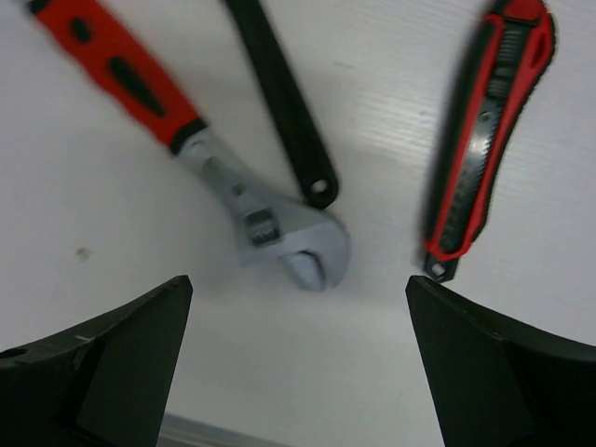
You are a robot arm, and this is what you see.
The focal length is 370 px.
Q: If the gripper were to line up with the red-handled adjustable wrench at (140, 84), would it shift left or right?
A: Left.
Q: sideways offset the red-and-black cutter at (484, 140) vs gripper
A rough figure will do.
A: 10 centimeters right.
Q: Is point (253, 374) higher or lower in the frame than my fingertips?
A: Lower.
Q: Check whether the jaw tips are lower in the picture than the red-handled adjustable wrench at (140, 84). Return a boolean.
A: True.
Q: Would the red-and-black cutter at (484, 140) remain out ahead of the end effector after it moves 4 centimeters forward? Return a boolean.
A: True
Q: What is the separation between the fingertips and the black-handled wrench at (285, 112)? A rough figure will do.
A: 10 centimeters.
